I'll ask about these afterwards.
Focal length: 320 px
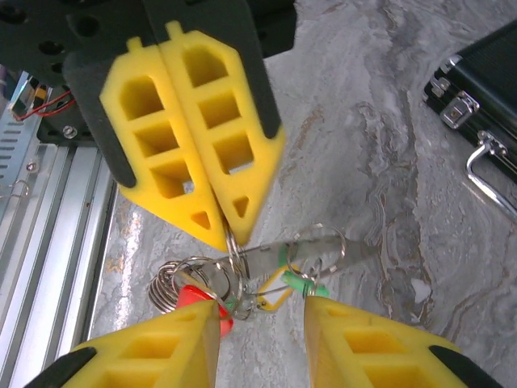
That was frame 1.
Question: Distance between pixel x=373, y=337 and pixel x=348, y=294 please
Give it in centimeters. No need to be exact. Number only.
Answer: 23

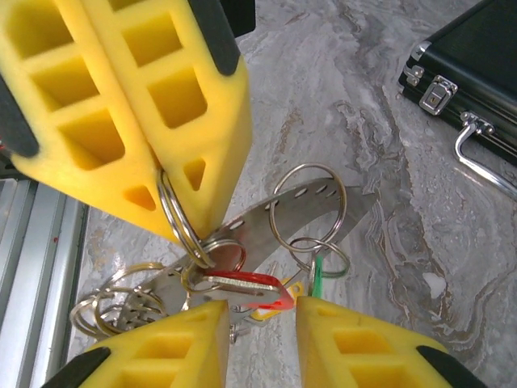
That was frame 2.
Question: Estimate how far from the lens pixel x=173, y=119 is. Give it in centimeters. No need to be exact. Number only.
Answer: 7

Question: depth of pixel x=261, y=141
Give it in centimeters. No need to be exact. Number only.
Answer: 34

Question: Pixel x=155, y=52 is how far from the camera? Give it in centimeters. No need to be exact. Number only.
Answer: 7

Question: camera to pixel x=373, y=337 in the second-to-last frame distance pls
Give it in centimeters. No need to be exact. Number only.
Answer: 7

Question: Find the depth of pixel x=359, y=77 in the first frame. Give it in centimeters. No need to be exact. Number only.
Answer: 41

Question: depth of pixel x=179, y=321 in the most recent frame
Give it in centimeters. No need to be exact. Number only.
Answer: 8

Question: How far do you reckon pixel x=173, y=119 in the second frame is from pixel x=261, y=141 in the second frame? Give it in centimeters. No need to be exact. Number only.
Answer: 27

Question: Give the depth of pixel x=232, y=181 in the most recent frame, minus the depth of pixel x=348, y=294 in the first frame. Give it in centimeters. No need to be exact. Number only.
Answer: -21

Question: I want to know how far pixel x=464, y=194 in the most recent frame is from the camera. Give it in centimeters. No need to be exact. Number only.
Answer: 31

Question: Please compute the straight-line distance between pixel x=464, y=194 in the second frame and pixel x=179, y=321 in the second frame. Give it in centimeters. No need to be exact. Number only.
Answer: 33

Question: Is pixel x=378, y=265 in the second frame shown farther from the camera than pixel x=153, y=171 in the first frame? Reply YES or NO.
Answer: YES

